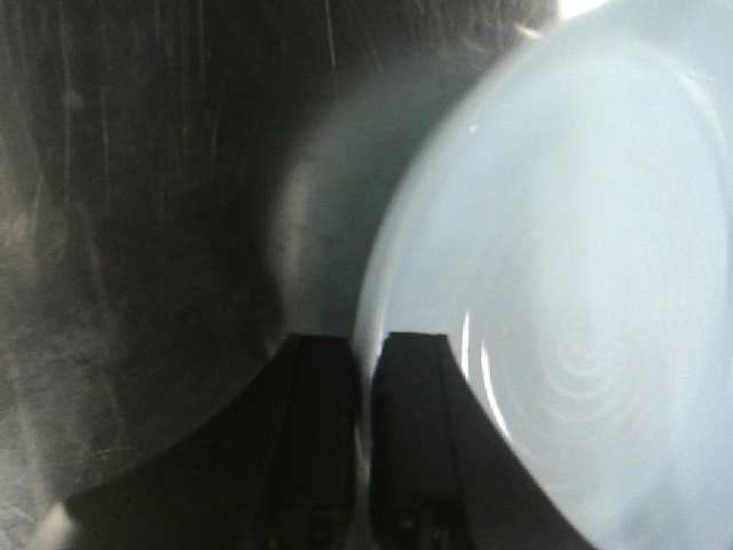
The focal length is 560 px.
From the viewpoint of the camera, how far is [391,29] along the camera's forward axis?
0.15 meters

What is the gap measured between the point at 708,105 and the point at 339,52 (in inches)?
4.23

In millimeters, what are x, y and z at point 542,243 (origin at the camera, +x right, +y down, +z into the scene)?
(54, -2, 162)

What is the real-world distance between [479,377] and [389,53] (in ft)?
0.31

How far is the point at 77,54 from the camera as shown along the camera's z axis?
119mm

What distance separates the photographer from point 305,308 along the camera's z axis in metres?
0.15

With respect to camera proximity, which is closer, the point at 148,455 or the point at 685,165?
the point at 148,455

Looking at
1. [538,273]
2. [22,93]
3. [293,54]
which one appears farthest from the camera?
[538,273]

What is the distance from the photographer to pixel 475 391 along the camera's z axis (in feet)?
0.53

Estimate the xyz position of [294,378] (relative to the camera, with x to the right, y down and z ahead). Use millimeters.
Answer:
(-10, 21, 92)

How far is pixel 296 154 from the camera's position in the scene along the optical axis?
0.14 metres

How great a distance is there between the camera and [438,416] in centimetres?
8.4

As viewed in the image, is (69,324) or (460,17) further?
(460,17)

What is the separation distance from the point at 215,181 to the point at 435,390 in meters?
0.07

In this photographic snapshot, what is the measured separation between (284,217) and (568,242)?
0.271 feet

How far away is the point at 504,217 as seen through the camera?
15.7 centimetres

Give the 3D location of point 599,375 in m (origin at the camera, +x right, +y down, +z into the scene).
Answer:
(0.075, 0.038, 0.174)

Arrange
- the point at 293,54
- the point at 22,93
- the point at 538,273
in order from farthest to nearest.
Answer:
the point at 538,273 > the point at 293,54 > the point at 22,93

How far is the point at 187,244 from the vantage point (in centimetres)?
13.2

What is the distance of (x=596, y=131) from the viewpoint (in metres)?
0.15

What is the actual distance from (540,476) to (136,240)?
133 millimetres

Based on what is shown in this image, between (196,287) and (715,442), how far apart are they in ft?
0.54
